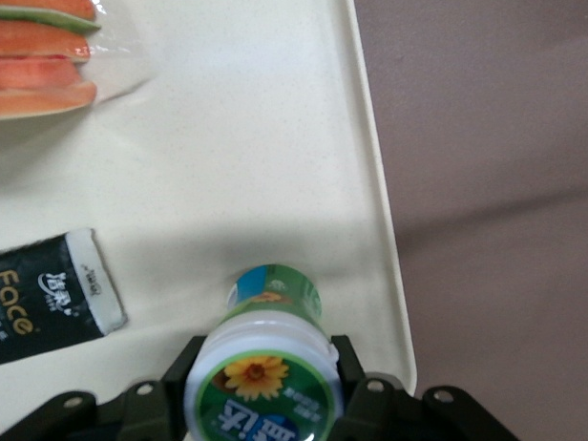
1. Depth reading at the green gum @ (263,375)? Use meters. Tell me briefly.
It's about 0.115 m away.
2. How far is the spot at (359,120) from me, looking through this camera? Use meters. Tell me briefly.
I'd estimate 0.184 m.
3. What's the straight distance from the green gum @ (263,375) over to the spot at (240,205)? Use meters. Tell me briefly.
They're about 0.097 m apart.
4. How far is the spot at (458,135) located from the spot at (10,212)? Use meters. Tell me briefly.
I get 0.238 m.
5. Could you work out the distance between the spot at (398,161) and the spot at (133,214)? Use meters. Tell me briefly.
Straight line: 0.141 m.
